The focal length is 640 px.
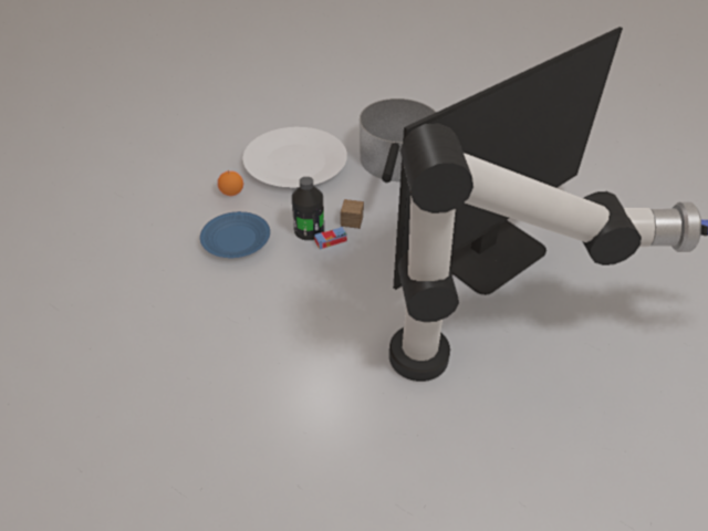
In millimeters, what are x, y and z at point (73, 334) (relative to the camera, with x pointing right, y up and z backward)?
(-524, -130, -1221)

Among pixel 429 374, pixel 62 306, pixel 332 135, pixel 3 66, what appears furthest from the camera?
pixel 3 66

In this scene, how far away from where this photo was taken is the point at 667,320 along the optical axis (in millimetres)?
1245

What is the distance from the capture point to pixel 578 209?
967 mm

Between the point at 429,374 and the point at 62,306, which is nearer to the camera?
the point at 429,374

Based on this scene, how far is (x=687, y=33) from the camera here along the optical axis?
2.169 meters

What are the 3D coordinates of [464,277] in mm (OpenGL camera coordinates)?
(229, -24, -1315)

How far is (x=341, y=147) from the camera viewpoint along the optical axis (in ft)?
5.332

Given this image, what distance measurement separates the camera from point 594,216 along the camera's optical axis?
986mm

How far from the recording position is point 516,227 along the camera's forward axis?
1426 mm

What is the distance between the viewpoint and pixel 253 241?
1.398m

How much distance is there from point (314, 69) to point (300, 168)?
1.686 feet

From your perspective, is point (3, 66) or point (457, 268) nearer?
point (457, 268)

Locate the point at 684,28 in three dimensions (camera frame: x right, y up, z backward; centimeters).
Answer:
(117.2, 84.2, -220.0)

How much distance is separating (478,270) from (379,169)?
38.3 centimetres

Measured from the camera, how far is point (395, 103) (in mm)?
1623

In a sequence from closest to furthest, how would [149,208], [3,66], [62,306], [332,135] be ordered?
[62,306], [149,208], [332,135], [3,66]

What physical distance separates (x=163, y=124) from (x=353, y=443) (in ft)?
3.532

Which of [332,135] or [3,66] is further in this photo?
[3,66]

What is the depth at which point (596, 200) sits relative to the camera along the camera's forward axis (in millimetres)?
1036

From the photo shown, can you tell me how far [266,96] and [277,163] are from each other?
0.330m

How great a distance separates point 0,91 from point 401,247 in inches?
53.96

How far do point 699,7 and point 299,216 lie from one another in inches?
75.74
